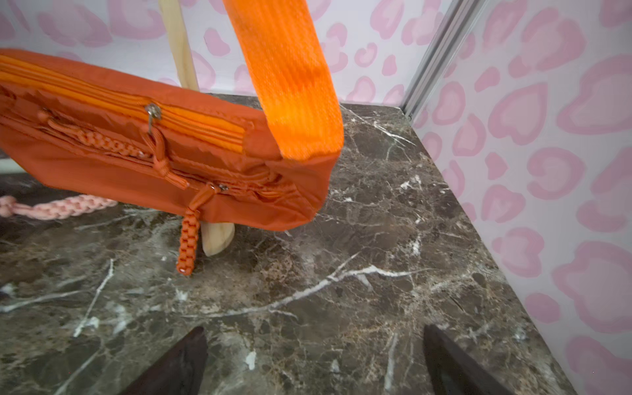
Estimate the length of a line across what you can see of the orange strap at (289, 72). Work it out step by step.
True span ≈ 3.2 cm
Opposite edges: (253, 85), (325, 61)
Apparent span = sqrt((325 - 253)^2 + (85 - 61)^2) = 76 px
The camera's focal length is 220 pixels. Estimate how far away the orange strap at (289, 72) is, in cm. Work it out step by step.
Distance = focal length * true span / apparent span = 220 * 3.2 / 76 = 9.3 cm
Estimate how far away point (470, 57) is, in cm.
36.5
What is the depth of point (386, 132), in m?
0.387
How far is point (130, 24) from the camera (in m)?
0.303
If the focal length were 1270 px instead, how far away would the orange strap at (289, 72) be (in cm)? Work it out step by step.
Distance = focal length * true span / apparent span = 1270 * 3.2 / 76 = 53.5 cm
